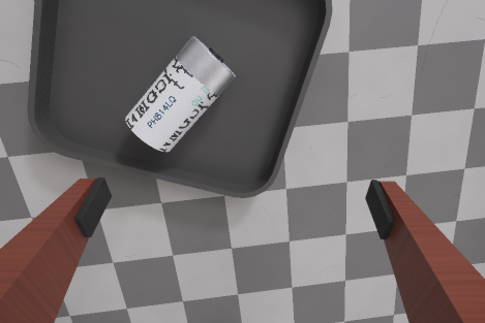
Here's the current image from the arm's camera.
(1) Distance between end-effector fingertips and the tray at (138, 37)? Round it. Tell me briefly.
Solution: Approximately 9 cm.
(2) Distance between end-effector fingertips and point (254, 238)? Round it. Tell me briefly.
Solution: Approximately 9 cm.
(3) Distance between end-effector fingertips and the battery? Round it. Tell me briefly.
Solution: Approximately 5 cm.
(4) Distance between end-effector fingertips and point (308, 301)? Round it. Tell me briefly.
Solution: Approximately 15 cm.
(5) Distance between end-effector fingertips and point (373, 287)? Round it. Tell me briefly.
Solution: Approximately 16 cm.
